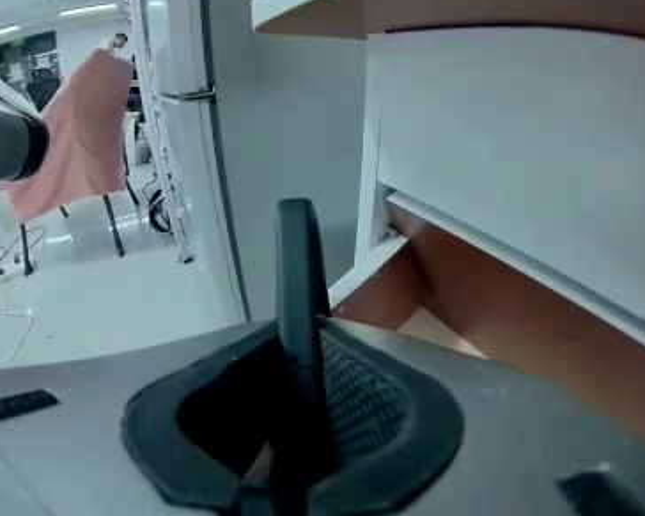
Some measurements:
| the pink cloth @ (75, 144) distance to camera (cm) | 71.0 |
| measured depth of the spot at pixel (132, 252) (cm) | 111.2 |
| the spot at pixel (233, 156) or the spot at pixel (186, 80) in front | spot at pixel (186, 80) |
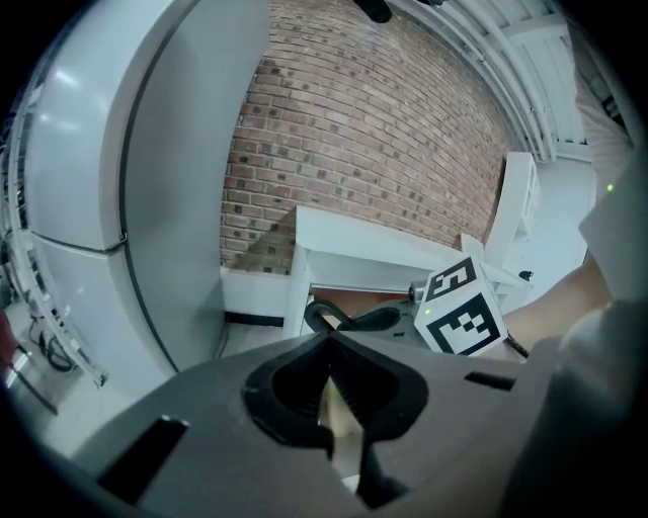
| the brick wall @ (375, 132) distance to camera (cm) | 64.0 |
| measured depth of the spot at pixel (256, 159) (cm) | 59.5 |
| the spot at pixel (199, 345) or the spot at pixel (209, 305) in front | spot at pixel (199, 345) |
